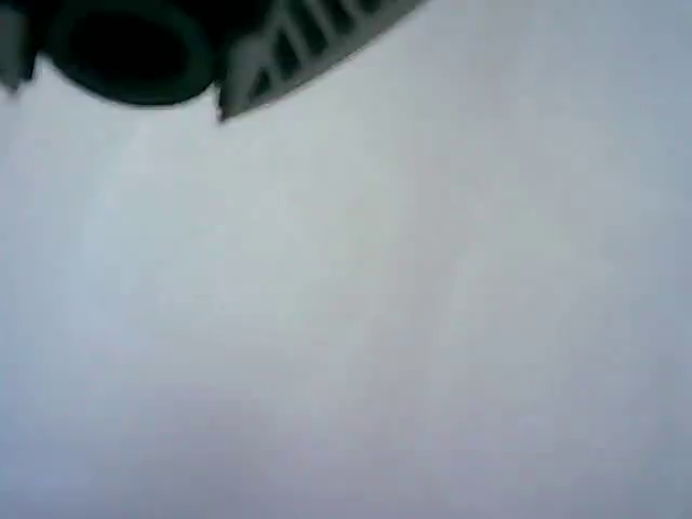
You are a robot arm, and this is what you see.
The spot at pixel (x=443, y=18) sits 19.1 centimeters from the camera.
